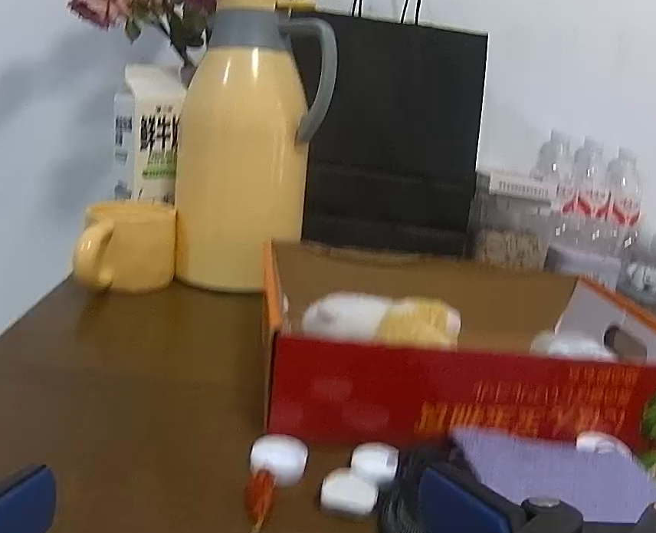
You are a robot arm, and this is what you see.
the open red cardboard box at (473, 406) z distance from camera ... 12.5 in
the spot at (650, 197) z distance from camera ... 33.5 in
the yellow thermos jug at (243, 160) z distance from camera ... 21.5 in
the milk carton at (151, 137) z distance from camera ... 24.0 in
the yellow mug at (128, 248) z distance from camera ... 20.9 in
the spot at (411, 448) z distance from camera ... 12.7 in
